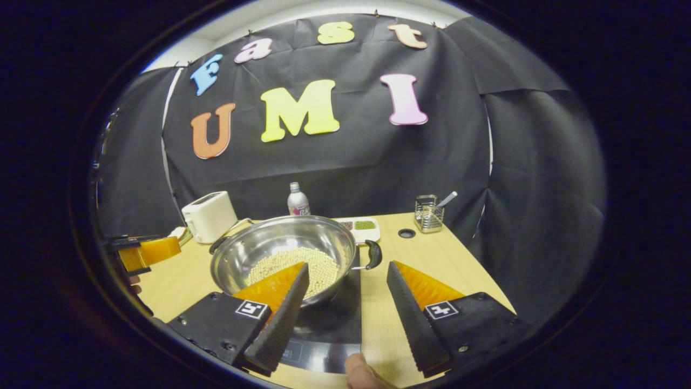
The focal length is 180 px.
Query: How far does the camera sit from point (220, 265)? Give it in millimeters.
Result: 229 mm
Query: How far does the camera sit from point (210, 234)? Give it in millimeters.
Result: 473 mm
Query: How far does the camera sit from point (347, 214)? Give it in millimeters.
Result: 785 mm
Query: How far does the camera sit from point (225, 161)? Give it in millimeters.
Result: 698 mm
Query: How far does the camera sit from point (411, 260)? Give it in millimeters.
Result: 371 mm
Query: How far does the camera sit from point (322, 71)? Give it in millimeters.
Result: 594 mm
